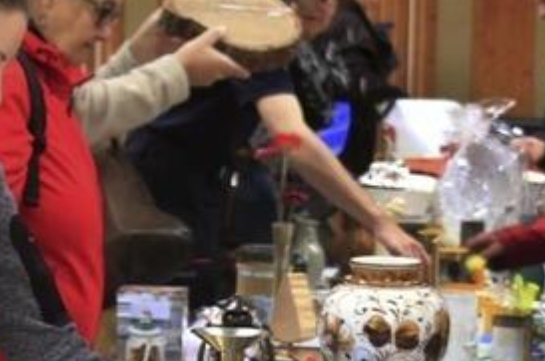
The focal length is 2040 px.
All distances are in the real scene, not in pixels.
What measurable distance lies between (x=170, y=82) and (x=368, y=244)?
1.45 m

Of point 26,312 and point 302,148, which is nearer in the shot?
point 26,312

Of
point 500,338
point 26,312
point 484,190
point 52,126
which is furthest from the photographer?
point 484,190

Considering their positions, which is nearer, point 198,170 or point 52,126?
point 52,126

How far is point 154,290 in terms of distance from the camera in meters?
3.78

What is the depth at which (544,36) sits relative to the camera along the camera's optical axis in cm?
1138

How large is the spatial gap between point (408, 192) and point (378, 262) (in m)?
3.00

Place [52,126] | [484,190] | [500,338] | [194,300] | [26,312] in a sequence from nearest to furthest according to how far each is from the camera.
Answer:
[26,312] → [52,126] → [500,338] → [194,300] → [484,190]

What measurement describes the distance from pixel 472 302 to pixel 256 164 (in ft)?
4.39

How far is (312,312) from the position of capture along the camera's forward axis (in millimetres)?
4385

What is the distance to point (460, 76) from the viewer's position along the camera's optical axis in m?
11.5

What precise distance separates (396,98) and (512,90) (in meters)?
2.51

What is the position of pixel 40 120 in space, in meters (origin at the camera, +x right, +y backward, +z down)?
(-0.39, -3.42, -0.10)

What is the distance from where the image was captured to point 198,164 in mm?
5291

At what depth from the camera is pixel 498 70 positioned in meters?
11.5

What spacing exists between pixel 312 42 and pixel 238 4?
2.28 meters

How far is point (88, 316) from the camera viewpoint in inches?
139

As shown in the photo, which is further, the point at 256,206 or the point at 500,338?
the point at 256,206

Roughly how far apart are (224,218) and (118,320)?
1.59m

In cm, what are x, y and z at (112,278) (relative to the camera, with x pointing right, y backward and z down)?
(-35, -449, 22)

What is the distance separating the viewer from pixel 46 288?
2.90 m

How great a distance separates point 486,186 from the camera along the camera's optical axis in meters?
6.17

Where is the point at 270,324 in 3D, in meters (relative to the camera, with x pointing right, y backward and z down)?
(0.00, -4.28, 0.30)
